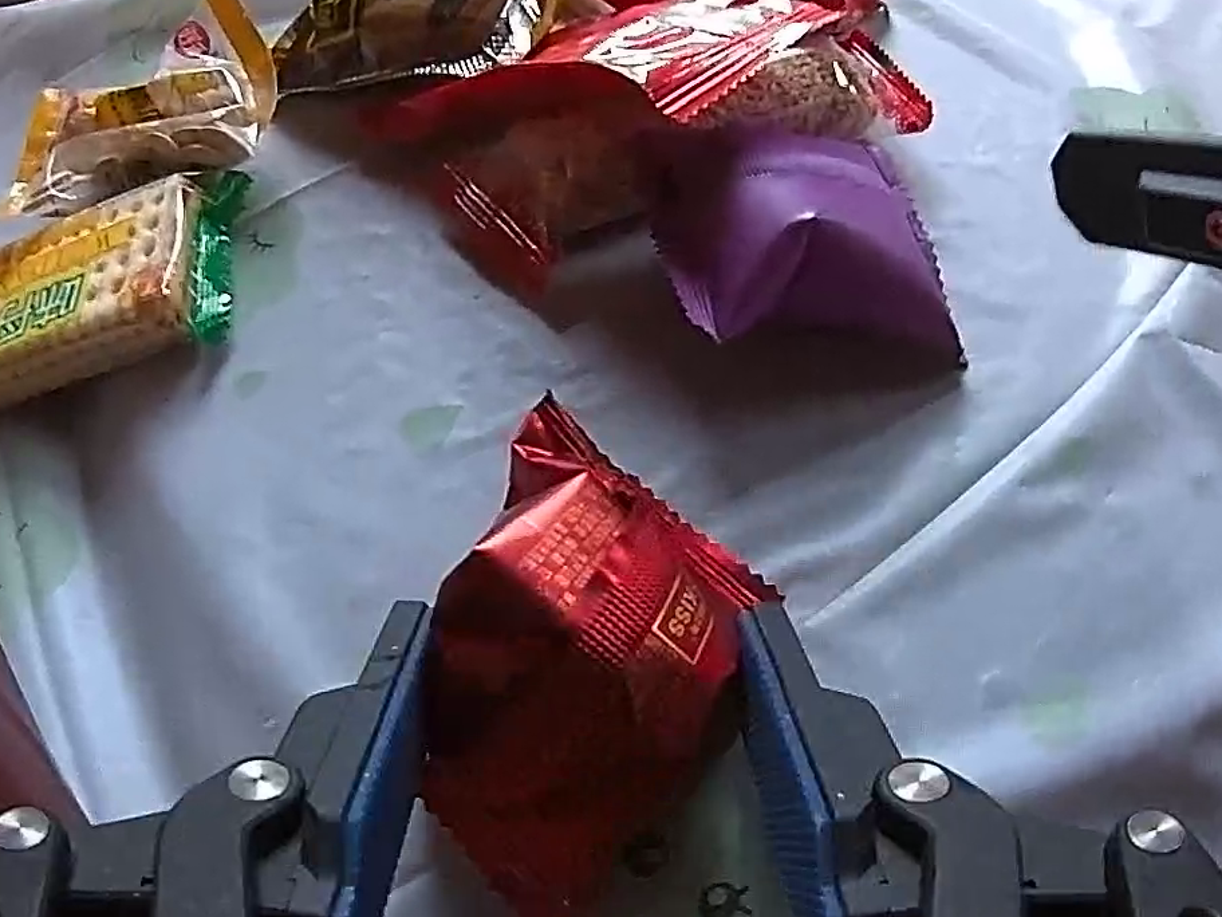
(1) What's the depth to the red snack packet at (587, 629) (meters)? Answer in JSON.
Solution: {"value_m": 0.096}
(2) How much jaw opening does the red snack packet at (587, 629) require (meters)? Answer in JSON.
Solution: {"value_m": 0.040}
